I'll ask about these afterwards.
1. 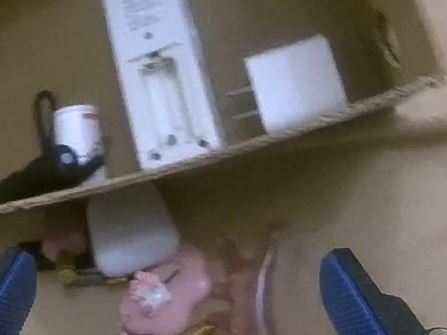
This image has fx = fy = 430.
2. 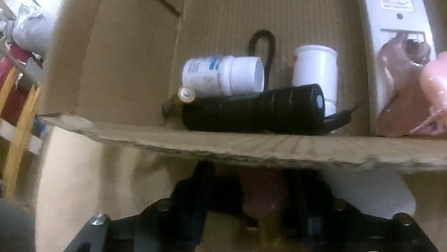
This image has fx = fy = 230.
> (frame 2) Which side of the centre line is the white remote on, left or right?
right
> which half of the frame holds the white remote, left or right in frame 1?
left
